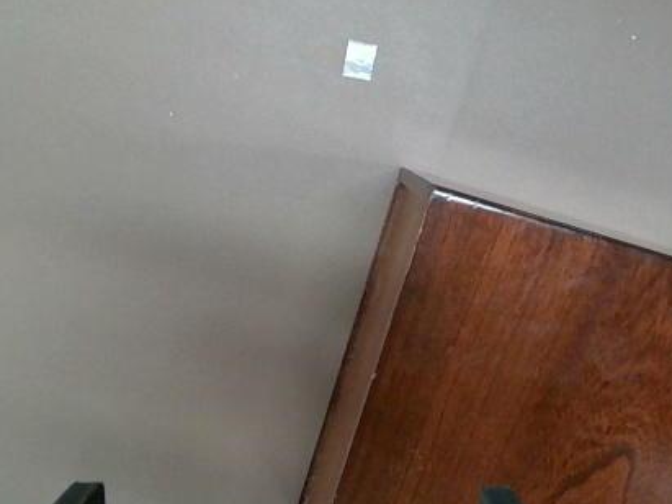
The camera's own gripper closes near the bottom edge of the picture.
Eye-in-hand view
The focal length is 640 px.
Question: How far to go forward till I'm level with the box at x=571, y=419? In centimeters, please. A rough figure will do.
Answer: 20 cm

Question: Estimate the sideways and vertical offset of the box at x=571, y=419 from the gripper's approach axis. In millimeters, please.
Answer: 149 mm to the right and 47 mm down

